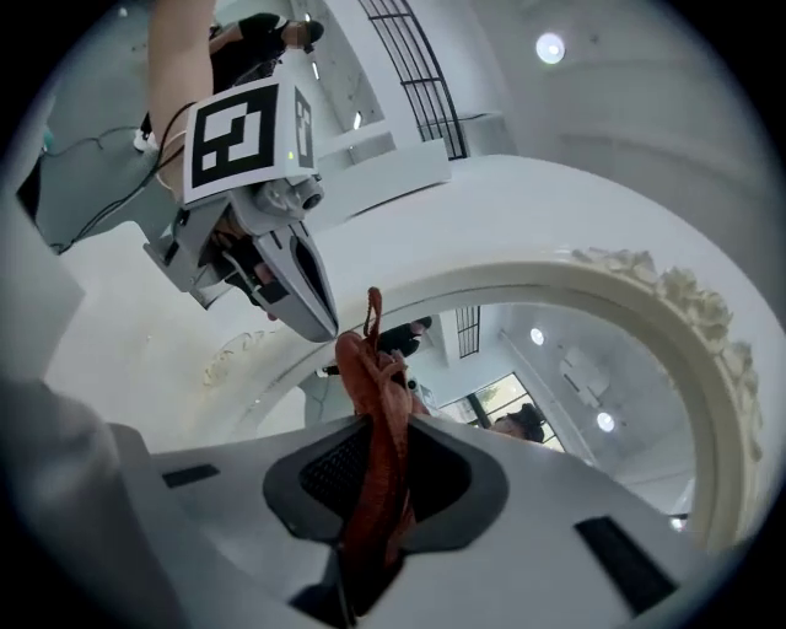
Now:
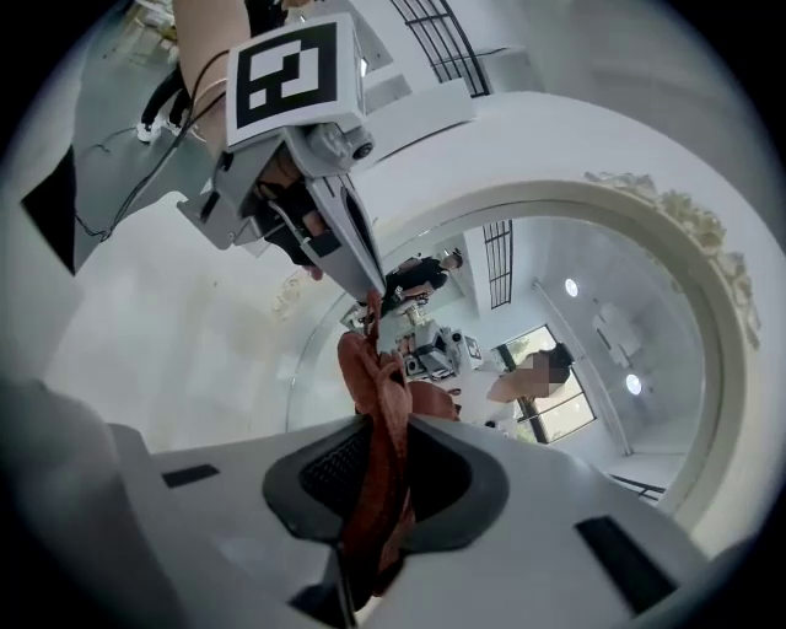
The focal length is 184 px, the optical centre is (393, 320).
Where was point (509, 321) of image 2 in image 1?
[477, 369]
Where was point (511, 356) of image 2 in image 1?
[481, 405]
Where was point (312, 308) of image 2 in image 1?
[232, 402]
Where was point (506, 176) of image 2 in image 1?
[480, 252]
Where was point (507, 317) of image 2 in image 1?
[476, 366]
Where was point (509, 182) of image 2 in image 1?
[483, 262]
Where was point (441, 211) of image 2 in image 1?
[396, 295]
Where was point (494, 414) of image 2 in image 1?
hidden
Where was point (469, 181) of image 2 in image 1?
[435, 255]
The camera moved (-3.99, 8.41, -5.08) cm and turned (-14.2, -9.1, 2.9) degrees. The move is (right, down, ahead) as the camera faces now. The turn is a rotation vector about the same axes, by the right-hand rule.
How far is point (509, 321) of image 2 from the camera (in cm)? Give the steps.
In image 1: (477, 369)
Lens distortion: too large to triangulate
Depth by eye: about 589.7 cm
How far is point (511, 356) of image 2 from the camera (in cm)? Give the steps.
In image 1: (481, 405)
Lens distortion: too large to triangulate
Depth by eye: about 578.9 cm
